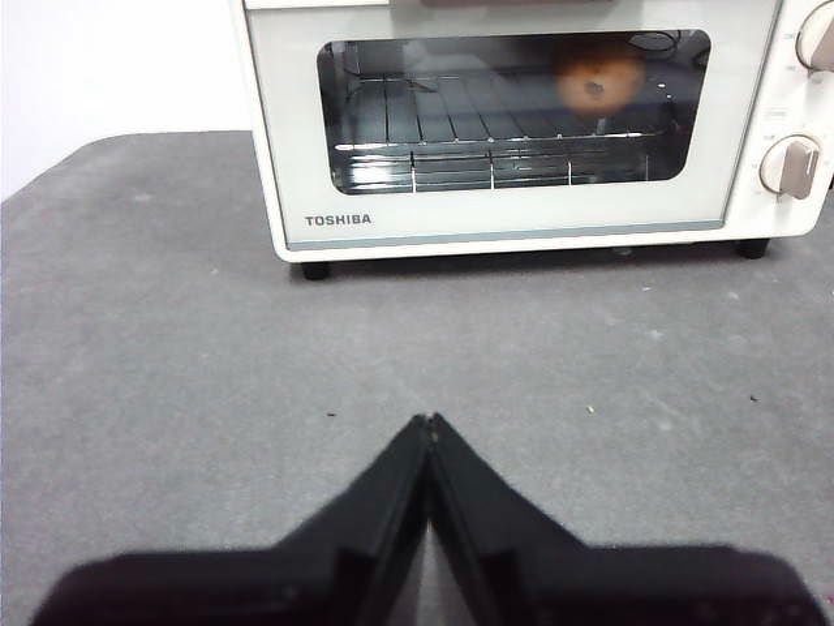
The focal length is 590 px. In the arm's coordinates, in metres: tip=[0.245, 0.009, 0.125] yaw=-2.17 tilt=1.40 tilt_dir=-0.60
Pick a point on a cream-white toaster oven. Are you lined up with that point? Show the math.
Cream-white toaster oven: at (687, 162)
Spot straight below the gripper: below the picture
Offset right in the picture: about 0.160 m
Offset up in the picture: about 0.273 m
Picture right, in the arm's axes = (cos(yaw), sin(yaw)) = (cos(-2.17), sin(-2.17)) = (-0.564, -0.826)
Picture up, in the arm's axes = (-sin(yaw), cos(yaw)) = (0.826, -0.564)
Move = offset right * picture right + offset up * picture up = 0.160 * (-0.564, -0.826) + 0.273 * (0.826, -0.564) = (0.135, -0.286) m
New position = tip + move = (0.245, 0.009) + (0.135, -0.286) = (0.380, -0.277) m
Distance to move = sqrt(0.135^2 + (-0.286)^2) = 0.316 m
Lined up (within 0.02 m)? 0.316 >= 0.02, so no
